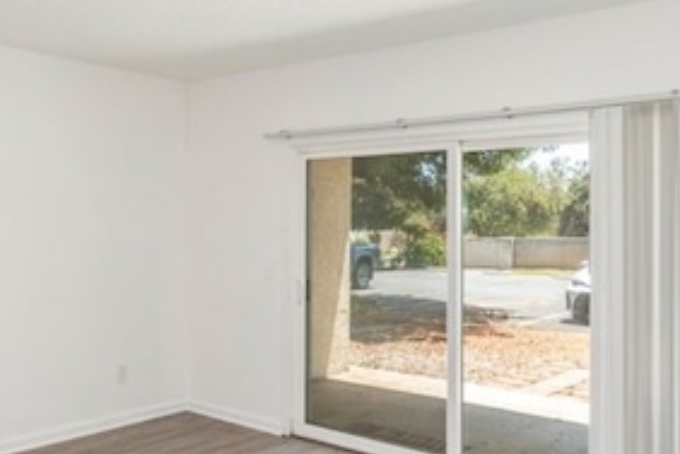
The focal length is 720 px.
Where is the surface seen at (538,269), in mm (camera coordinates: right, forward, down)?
(1074, 4132, 231)

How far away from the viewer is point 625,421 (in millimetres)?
3702

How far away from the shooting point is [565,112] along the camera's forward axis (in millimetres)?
3932

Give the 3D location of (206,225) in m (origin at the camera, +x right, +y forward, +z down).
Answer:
(-1.06, 5.53, -0.01)

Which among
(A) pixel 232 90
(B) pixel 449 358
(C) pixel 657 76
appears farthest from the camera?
(A) pixel 232 90

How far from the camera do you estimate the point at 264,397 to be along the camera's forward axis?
17.0 ft

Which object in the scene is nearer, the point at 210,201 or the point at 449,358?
the point at 449,358

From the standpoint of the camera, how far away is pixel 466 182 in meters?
4.39

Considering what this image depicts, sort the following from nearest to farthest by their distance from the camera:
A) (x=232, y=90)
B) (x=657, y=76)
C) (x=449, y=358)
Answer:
(x=657, y=76) → (x=449, y=358) → (x=232, y=90)

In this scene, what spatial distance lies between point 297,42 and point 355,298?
1.75m

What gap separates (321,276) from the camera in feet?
16.7

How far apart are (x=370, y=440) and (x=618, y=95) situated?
101 inches

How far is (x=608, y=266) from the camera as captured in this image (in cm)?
378

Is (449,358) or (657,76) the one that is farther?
(449,358)

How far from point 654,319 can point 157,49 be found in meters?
3.18

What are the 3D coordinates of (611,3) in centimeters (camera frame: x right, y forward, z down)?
(132, 373, -111)

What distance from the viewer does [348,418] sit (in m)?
4.98

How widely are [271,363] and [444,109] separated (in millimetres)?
2161

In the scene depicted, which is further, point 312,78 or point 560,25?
point 312,78

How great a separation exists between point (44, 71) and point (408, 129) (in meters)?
2.41

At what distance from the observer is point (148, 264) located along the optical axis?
5.32m

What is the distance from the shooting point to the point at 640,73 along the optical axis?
3.73 m

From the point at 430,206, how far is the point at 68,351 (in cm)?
259
